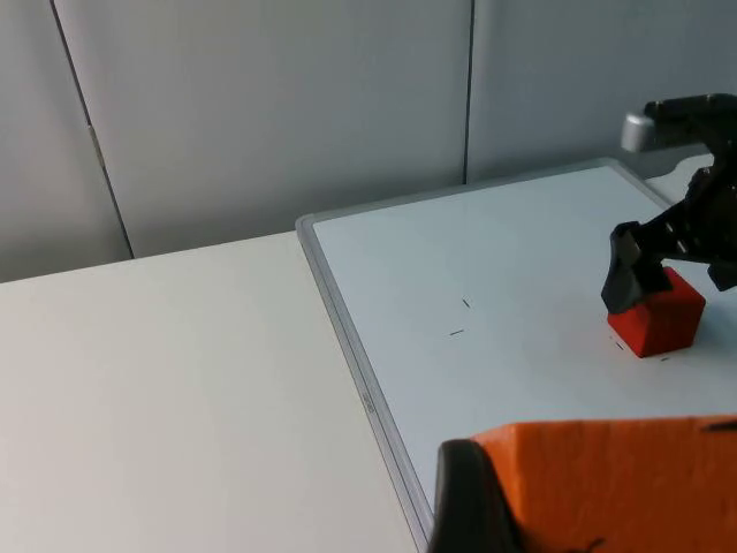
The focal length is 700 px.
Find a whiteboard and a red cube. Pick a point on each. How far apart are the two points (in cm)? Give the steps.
Whiteboard: at (466, 290), depth: about 66.9 cm
Red cube: at (661, 325), depth: about 56.5 cm
Difference in the image plane: about 14.3 cm
Depth difference = 66.9 - 56.5 = 10.4 cm
Distance = sqrt(difference in the image plane^2 + depth difference^2) = sqrt(14.3^2 + 10.4^2) = 17.7 cm
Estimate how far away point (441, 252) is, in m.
0.719
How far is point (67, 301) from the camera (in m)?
0.694
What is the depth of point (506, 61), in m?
0.763
